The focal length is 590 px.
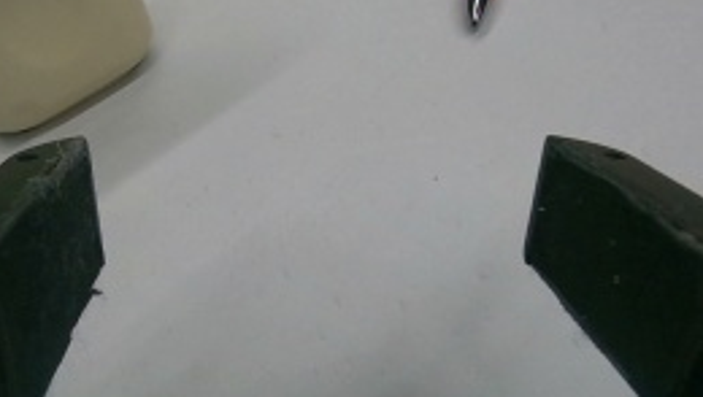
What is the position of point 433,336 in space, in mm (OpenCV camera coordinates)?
(20, 34, 148)

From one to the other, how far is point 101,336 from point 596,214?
0.132 meters

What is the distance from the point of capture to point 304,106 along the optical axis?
21.1 cm

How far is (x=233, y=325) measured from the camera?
156 mm

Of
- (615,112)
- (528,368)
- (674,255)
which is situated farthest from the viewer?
(615,112)

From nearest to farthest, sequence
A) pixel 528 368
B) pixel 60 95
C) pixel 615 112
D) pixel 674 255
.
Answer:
pixel 674 255, pixel 528 368, pixel 615 112, pixel 60 95

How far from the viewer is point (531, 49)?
21.3cm

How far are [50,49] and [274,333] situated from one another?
0.137 m

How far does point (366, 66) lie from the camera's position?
8.67 inches

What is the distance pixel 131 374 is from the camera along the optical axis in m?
0.150

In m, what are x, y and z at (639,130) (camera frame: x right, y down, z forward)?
(0.083, -0.020, 0.182)

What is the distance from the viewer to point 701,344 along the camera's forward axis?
0.255 feet

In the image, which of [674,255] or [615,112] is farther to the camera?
[615,112]

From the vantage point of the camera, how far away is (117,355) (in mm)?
155

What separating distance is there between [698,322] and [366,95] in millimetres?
148

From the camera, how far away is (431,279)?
0.158 metres

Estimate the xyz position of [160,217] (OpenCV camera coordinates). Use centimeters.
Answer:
(-6.2, 0.6, 18.6)

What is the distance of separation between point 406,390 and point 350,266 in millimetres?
39

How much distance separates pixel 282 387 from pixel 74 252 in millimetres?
71

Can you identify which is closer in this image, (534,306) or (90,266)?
(90,266)

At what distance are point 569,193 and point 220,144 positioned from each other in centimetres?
13.3

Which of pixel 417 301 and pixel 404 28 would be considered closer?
pixel 417 301

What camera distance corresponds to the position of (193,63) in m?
0.239
